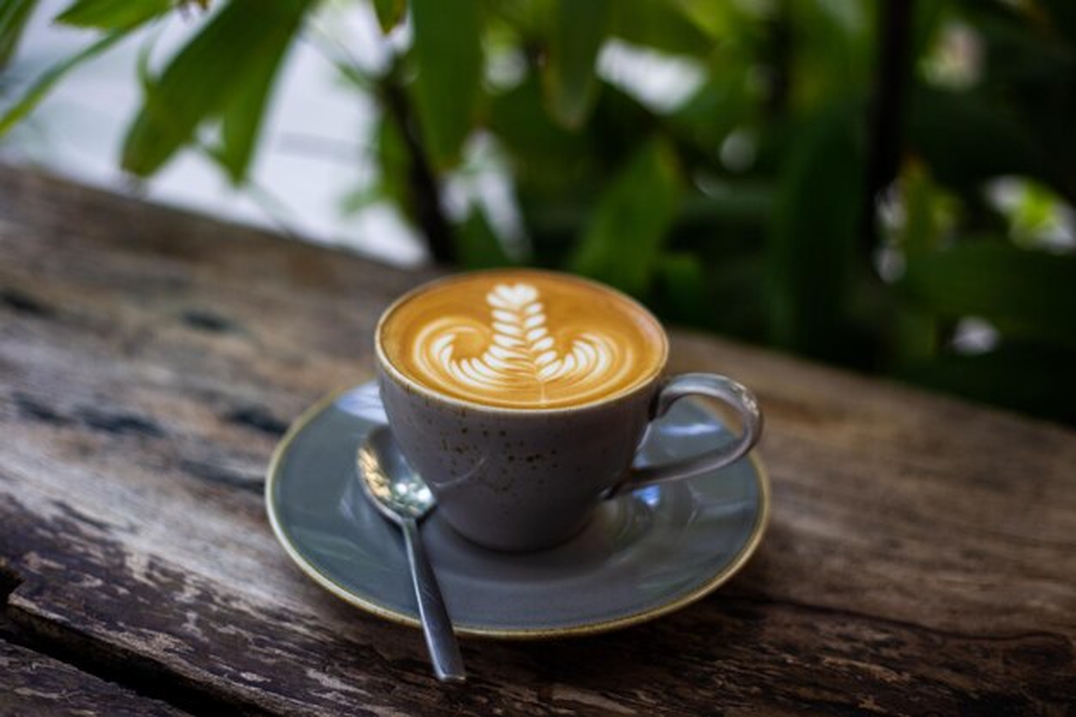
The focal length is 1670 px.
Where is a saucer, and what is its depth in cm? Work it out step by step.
Pixel: (519, 587)
Opposite edges: (272, 521), (757, 545)
Size in pixels = √((757 - 272)² + (545 - 521)²) = 486 px
Actual size ≈ 15.2 cm
Depth = focal length · actual size / size in pixels = 1670 · 15.2 / 486 = 52.2 cm
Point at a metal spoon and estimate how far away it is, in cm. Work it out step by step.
Pixel: (408, 514)
Opposite edges: (375, 430), (456, 681)
Size in pixels = √((456 - 375)² + (681 - 430)²) = 264 px
Actual size ≈ 8.5 cm
Depth = focal length · actual size / size in pixels = 1670 · 8.5 / 264 = 53.8 cm
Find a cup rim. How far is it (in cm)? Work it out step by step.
Pixel: (514, 408)
Opposite edges: (373, 343), (666, 356)
Size in pixels = √((666 - 373)² + (356 - 343)²) = 293 px
Actual size ≈ 8.9 cm
Depth = focal length · actual size / size in pixels = 1670 · 8.9 / 293 = 50.7 cm
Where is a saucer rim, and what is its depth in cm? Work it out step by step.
Pixel: (502, 631)
Opposite edges: (272, 525), (739, 569)
Size in pixels = √((739 - 272)² + (569 - 525)²) = 469 px
Actual size ≈ 14.4 cm
Depth = focal length · actual size / size in pixels = 1670 · 14.4 / 469 = 51.3 cm
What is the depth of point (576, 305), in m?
0.563
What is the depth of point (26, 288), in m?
0.686
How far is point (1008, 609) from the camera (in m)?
0.537
